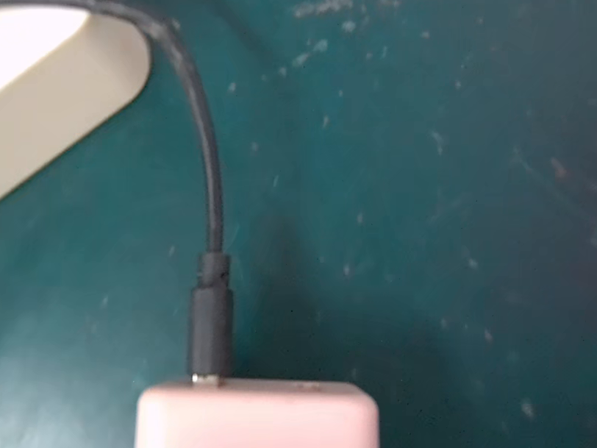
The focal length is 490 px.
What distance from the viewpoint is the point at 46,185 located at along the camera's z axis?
118 millimetres

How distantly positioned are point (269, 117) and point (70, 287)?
0.202 ft

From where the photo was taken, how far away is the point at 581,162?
12.5 cm

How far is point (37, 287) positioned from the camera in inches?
4.44

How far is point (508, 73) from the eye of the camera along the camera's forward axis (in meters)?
0.129

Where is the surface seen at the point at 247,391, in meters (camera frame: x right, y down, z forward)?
(-0.009, 0.026, 0.079)

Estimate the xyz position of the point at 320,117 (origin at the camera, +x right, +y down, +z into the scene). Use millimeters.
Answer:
(5, -23, 125)

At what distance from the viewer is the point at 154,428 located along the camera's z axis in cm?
7.5

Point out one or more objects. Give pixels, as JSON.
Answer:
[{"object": "thin black cable", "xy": [213, 171]}]

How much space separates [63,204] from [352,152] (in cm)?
7.1

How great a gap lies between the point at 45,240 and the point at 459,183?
3.92 inches

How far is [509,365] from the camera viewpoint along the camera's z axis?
0.371 ft

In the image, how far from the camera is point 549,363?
0.114 meters

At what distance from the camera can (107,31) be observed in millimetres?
102

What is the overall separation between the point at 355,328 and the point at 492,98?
0.197 feet

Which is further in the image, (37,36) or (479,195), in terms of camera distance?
(479,195)

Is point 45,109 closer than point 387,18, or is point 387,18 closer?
point 45,109
